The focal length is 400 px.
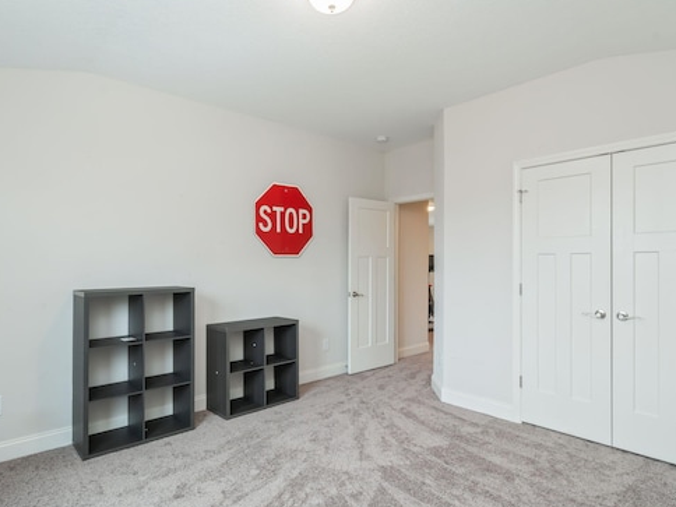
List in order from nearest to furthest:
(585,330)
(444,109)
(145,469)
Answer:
(145,469) → (585,330) → (444,109)

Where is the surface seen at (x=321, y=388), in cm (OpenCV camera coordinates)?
(-16, 136, 400)

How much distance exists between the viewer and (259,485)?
7.34ft

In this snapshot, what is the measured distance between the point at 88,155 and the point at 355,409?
288cm

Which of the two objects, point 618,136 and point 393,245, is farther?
point 393,245

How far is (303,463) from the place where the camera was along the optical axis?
2497 mm

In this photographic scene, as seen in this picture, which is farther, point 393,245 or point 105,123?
point 393,245

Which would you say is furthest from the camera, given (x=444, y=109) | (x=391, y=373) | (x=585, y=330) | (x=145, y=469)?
(x=391, y=373)

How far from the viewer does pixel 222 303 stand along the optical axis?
3621 mm

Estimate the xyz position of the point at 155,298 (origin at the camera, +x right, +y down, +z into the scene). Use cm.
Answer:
(-146, 36, 317)

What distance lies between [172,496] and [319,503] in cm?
80

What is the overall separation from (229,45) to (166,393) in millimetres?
2620

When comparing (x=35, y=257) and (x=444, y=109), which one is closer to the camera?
(x=35, y=257)

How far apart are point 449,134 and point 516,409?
2404 millimetres

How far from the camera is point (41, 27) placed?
2217 mm

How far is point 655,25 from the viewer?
235 centimetres

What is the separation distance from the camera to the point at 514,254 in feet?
10.7

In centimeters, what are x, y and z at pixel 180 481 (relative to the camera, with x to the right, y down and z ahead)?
(-91, 132, 228)

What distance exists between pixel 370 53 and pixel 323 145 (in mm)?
1804

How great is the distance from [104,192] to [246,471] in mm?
2203

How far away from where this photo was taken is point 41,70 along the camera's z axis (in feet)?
8.88

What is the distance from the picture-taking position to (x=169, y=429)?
2935 millimetres

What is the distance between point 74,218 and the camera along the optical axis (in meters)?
2.83
